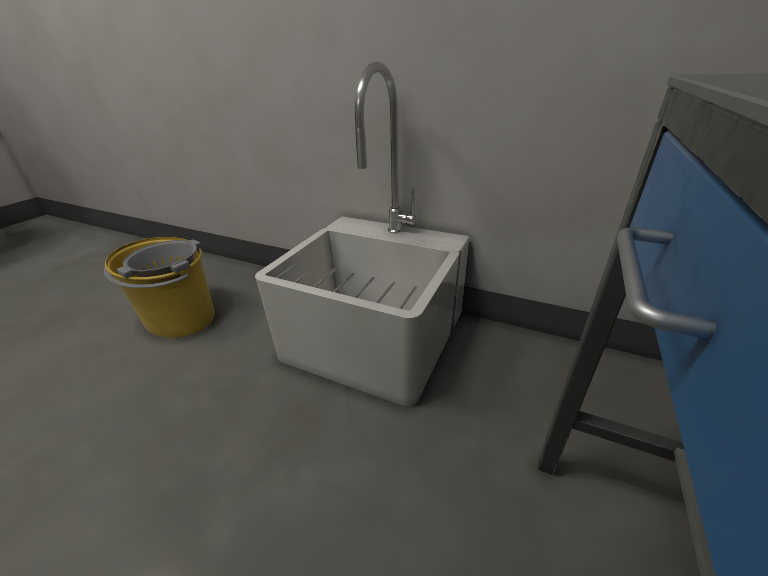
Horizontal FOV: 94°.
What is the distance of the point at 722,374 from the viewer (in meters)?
0.194

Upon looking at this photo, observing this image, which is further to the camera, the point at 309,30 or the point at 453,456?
the point at 309,30

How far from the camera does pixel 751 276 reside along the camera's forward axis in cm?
18.8

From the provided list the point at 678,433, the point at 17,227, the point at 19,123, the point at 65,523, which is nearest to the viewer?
the point at 65,523

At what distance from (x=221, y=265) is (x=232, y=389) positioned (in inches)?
33.51

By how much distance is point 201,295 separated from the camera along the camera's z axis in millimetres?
1280

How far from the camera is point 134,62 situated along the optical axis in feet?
4.731

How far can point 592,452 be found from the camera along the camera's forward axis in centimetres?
87.9

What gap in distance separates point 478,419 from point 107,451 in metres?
0.965

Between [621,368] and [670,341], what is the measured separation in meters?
1.005

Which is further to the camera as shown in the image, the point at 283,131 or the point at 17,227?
the point at 17,227

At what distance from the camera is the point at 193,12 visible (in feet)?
4.008

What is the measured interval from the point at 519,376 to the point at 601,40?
0.882 m

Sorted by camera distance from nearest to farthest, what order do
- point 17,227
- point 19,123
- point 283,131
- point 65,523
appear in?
point 65,523, point 283,131, point 19,123, point 17,227

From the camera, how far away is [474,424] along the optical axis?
37.59 inches

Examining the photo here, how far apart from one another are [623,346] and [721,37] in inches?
32.44

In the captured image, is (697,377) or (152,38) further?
(152,38)

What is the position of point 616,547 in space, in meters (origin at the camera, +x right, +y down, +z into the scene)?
(0.459, 0.513, 0.710)

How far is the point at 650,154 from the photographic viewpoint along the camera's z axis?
0.461 metres

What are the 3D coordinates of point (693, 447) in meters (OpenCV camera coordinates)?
(0.177, 0.091, 0.206)

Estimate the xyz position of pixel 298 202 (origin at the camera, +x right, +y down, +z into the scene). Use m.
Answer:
(-0.343, -0.343, 1.442)

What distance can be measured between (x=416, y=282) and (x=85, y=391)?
42.41 inches

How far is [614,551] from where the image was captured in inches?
27.72
